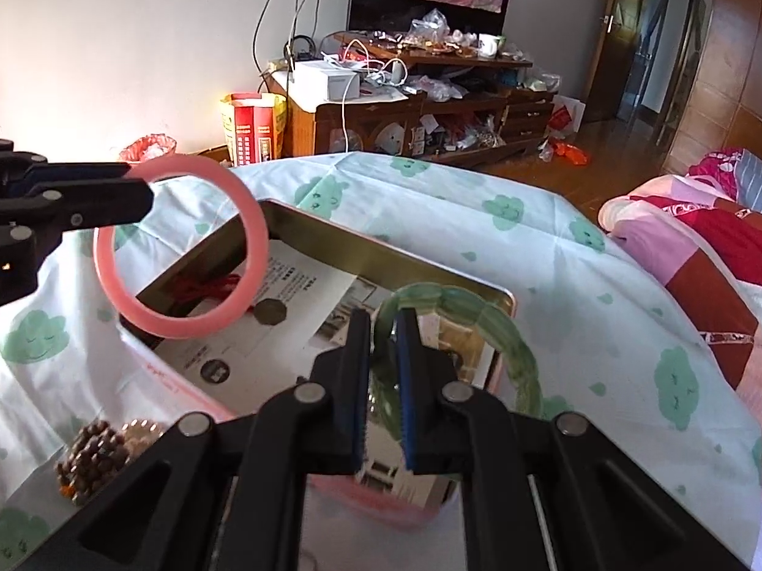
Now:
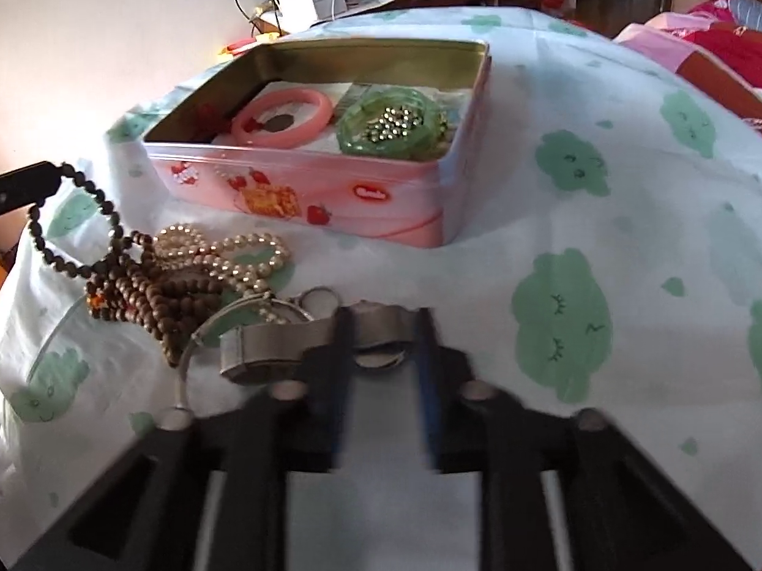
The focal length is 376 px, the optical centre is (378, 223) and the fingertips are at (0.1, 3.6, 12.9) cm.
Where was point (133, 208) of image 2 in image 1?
[100, 369]
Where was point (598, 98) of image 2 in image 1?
[599, 348]
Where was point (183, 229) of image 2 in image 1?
[155, 430]
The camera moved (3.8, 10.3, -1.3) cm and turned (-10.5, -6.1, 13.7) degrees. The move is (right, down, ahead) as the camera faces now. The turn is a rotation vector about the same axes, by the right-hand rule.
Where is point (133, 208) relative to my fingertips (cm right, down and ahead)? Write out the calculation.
Same point in image 1: (100, 369)
Lens distortion: too large to triangulate
Estimated depth ≈ 22.0 cm
Right of the camera ≈ -16.9 cm
Down from the camera ≈ -1.1 cm
From the fingertips = (right, down, depth) - fingertips = (-16.9, -1.1, 22.0) - (0.1, 3.6, 12.9) = (-17.0, -4.7, 9.1) cm
Between the fingers? no
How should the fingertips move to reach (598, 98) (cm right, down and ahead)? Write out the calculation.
Same point in image 1: (599, 348)
Lens distortion: too large to triangulate
Estimated depth ≈ 23.8 cm
Right of the camera ≈ 16.8 cm
Down from the camera ≈ -9.5 cm
From the fingertips = (right, down, depth) - fingertips = (16.8, -9.5, 23.8) - (0.1, 3.6, 12.9) = (16.7, -13.1, 10.9) cm
Between the fingers? no
